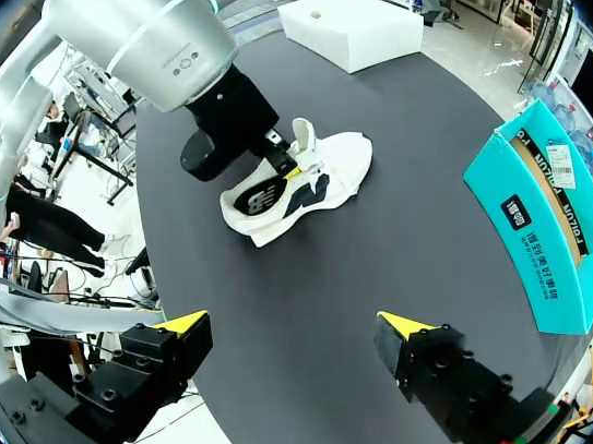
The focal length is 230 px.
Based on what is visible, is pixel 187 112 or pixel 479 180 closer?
pixel 479 180

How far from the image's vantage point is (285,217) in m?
0.36

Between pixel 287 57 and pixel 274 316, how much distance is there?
28.87 inches

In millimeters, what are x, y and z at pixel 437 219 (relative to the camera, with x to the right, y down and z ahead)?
(256, -7, 362)

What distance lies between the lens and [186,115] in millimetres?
608

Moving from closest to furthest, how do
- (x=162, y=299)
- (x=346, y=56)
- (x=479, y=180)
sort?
1. (x=479, y=180)
2. (x=162, y=299)
3. (x=346, y=56)

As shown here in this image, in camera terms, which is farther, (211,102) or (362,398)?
(362,398)

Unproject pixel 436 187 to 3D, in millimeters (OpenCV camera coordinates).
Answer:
(269, -70, 380)

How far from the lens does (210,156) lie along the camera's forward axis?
210 mm

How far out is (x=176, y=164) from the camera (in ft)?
1.77

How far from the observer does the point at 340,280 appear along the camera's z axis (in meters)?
0.37

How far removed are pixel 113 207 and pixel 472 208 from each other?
97.34 inches

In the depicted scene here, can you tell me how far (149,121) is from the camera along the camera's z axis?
66.6 cm

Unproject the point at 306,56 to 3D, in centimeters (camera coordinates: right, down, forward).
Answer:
(3.2, -52.3, 58.4)

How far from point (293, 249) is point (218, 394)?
1.083 feet

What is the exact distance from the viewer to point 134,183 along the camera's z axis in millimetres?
1652

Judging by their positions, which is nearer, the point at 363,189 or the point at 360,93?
the point at 363,189

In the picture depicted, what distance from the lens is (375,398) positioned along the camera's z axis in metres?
0.29

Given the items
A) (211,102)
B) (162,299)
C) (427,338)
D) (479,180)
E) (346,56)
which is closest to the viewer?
(427,338)

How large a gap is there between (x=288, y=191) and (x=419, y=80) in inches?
20.10

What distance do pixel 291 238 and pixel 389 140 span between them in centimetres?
28.7

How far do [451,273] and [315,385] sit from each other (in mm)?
305

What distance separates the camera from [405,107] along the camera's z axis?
17.75 inches
